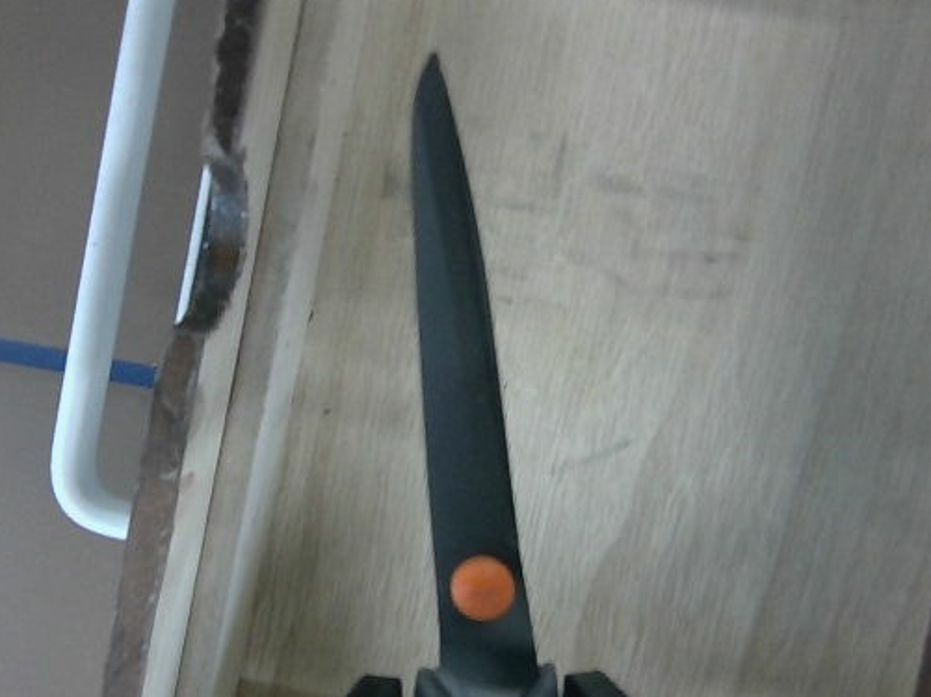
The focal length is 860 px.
Listing the blade and the white bar handle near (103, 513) by position from left to right, someone accidentally reversed the order. Which ended up last, the white bar handle or the blade?
The white bar handle.
Tap the blade on its right side, camera view. Does the blade end up farther or closer, relative to the white bar handle?
Closer.
Printing this photo line by line beginning at the top, would the white bar handle start printing later than the blade?
No.
